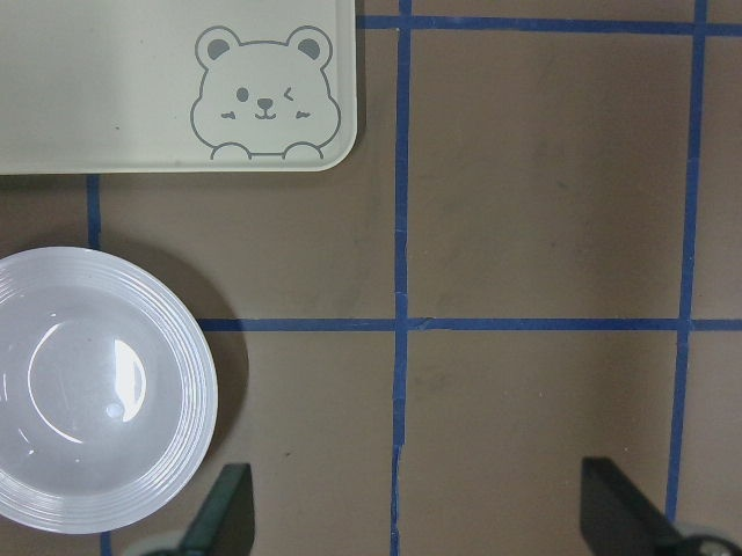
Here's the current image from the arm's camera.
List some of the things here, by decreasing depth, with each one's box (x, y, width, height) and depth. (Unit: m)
white plastic plate: [0, 248, 217, 286], 0.433 m
white tray: [0, 0, 357, 174], 0.412 m

